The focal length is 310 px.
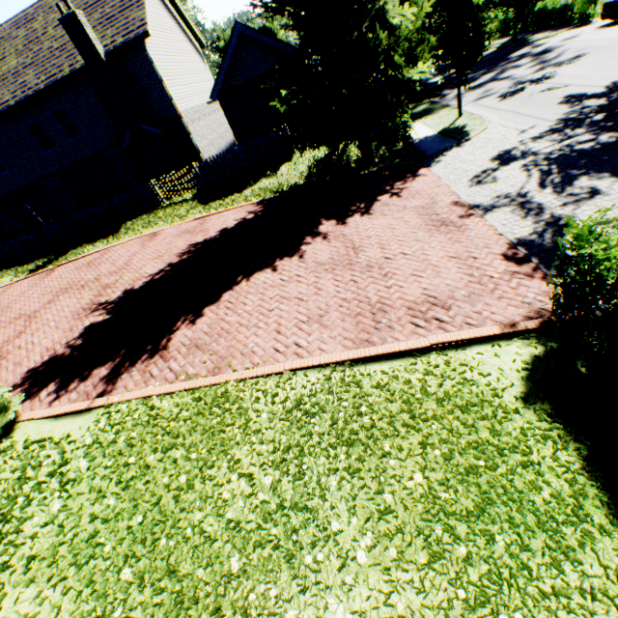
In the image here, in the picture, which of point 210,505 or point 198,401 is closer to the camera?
point 210,505

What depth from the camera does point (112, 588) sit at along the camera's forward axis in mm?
3486

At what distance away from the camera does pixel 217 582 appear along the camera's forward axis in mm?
3250

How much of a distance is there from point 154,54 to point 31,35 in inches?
332

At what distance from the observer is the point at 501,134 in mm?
11656

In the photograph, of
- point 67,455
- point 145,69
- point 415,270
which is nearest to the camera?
point 67,455

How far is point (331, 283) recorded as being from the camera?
7.29 m

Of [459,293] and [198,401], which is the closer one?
[198,401]

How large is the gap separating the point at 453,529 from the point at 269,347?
3.95 meters

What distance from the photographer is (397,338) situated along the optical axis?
5469mm

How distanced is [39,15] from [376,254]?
85.0 ft

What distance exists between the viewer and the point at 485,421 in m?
4.04

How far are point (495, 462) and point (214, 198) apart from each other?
52.7 feet

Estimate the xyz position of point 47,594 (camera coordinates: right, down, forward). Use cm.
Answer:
(-299, 327, 354)

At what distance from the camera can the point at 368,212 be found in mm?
9914

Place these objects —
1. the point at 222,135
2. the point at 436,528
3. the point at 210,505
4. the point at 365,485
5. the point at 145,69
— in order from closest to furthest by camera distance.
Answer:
1. the point at 436,528
2. the point at 365,485
3. the point at 210,505
4. the point at 145,69
5. the point at 222,135

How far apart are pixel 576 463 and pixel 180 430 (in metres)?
5.29

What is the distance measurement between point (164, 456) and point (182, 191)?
16.3m

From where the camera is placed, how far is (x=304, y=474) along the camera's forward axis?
3.91 m

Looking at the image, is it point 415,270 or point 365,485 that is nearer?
point 365,485

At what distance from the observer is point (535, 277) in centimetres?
586

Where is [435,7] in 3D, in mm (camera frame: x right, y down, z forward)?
(5104, -12222, 12516)

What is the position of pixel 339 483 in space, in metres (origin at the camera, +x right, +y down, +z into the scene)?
(0.36, 2.07, 3.67)
